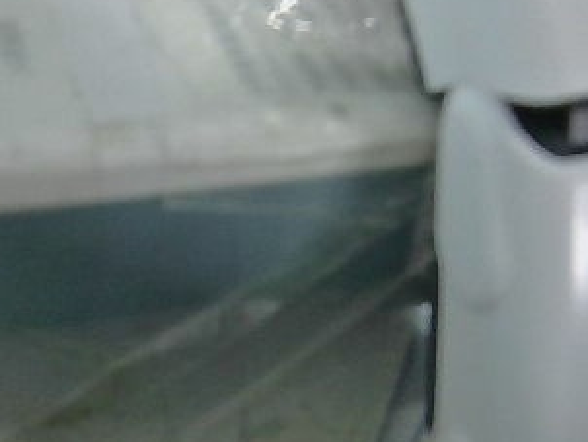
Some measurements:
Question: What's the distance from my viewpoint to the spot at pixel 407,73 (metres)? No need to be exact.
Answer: 0.13 metres.

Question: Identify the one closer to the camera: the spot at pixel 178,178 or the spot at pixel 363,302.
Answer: The spot at pixel 178,178.

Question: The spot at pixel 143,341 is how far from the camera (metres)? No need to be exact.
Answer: 0.13 metres.

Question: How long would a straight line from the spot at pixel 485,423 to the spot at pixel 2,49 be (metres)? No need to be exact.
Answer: 0.08 metres.

